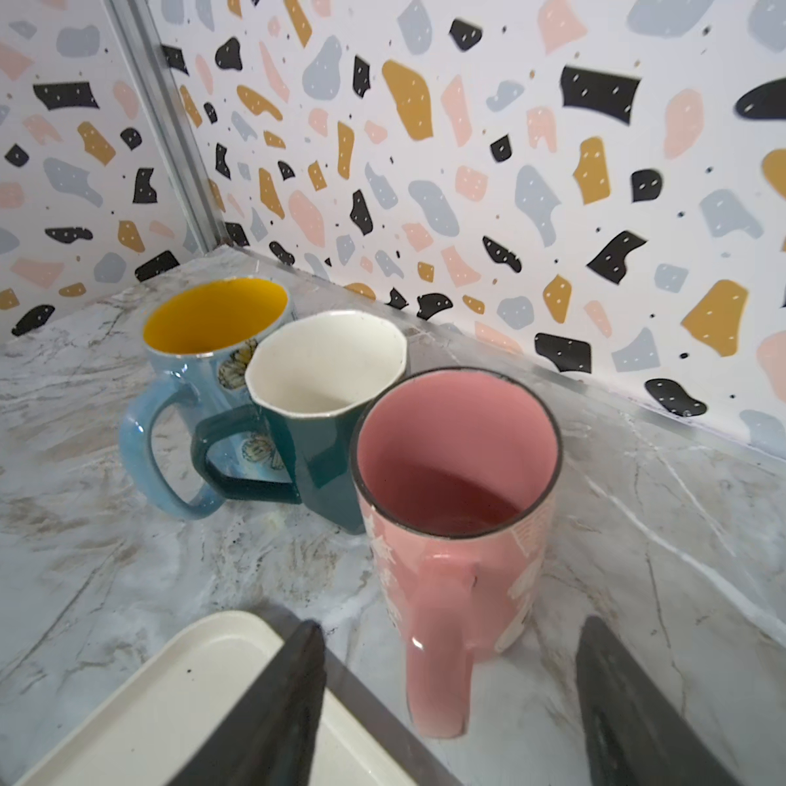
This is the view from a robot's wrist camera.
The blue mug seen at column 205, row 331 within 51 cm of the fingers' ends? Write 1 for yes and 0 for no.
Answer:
1
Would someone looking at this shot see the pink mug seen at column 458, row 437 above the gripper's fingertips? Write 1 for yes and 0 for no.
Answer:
1
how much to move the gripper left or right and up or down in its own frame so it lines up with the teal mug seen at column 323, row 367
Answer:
left 7.3 cm, down 2.0 cm
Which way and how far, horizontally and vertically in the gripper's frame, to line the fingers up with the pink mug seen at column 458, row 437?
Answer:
right 0.6 cm, down 3.2 cm
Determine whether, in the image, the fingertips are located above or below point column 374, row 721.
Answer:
above
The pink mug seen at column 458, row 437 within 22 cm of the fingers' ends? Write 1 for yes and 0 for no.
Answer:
1
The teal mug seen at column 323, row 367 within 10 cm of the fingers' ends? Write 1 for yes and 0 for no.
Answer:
0
